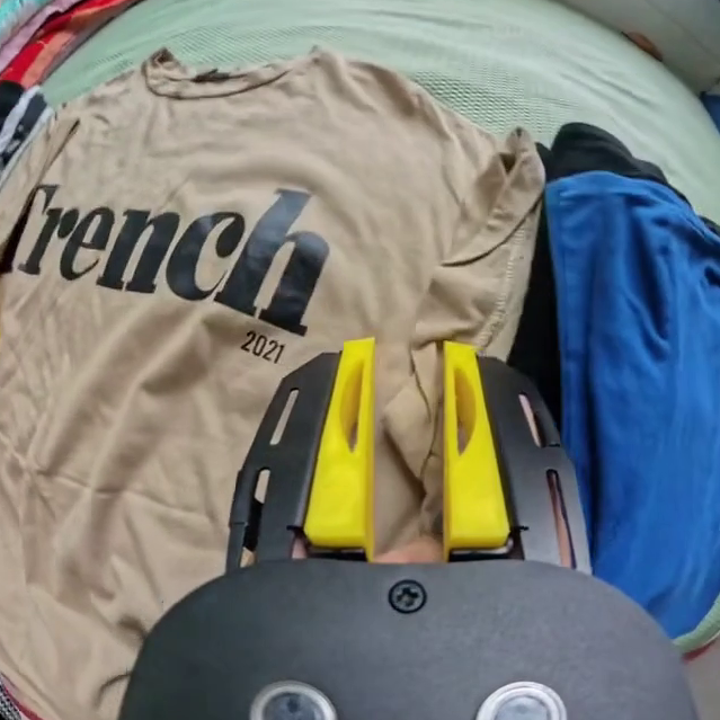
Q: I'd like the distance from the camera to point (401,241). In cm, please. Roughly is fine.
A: Somewhere near 23 cm.
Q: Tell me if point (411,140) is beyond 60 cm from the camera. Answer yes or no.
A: no
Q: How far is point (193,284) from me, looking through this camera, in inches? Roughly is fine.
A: 9 in or so.
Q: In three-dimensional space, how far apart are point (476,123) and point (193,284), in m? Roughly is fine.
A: 0.31 m
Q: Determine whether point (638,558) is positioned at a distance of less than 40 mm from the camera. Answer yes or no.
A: no
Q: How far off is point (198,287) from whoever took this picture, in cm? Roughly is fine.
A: Somewhere near 22 cm.
